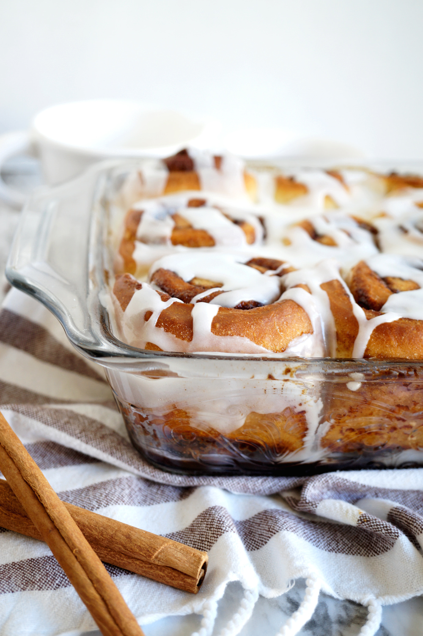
Am I right that pixel <386, 230> is closer to the camera than the glazed cinnamon roll at <214, 308>, or not? no
quick q: the glass dish handle at <61, 257> farther from cam than pixel <200, 138>? no
Is pixel <339, 546> further back in the scene than pixel <336, 185>? no
Straight-line distance, the glass dish handle at <61, 257> to the glazed cinnamon roll at <214, 308>? Use cm. around 9.0cm
What is the direct line distance between pixel <339, 546> and pixel <336, 185>? Use cm. around 21.3cm
